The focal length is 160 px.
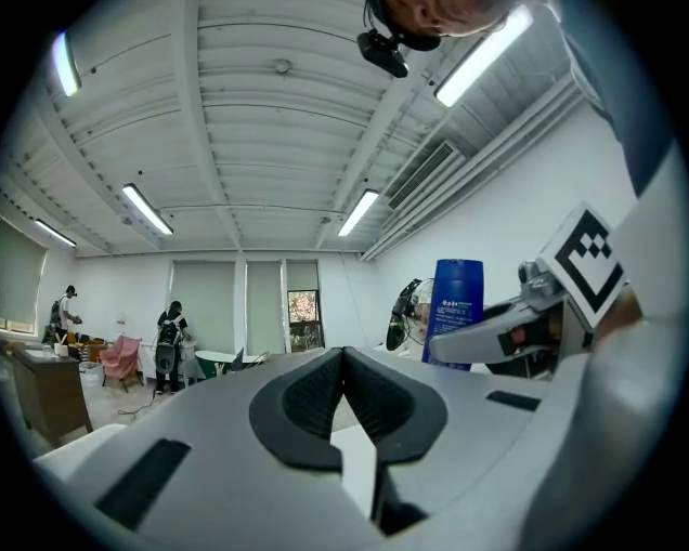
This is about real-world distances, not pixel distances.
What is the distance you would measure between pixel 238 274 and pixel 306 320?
5.782 feet

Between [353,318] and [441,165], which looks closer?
[441,165]

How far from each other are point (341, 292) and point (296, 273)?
3.811 feet

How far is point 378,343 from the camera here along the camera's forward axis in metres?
3.680

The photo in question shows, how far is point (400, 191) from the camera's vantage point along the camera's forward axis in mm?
2076

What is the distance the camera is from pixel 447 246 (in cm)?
230.2

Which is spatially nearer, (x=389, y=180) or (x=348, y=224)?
(x=389, y=180)

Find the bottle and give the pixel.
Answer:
(455, 313)

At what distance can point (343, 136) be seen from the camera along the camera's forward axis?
1365 millimetres

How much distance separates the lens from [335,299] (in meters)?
3.716

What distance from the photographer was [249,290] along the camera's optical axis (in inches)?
123.65

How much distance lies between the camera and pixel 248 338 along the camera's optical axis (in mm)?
2882

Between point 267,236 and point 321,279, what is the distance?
1.524 m

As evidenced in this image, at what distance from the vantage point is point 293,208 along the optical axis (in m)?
2.078

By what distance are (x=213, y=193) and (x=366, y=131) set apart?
1.874m

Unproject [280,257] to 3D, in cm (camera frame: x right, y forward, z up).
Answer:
(-145.4, 349.3, 41.4)

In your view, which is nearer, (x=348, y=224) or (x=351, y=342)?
(x=348, y=224)

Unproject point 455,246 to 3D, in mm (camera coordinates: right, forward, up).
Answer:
(1697, 2178, 441)
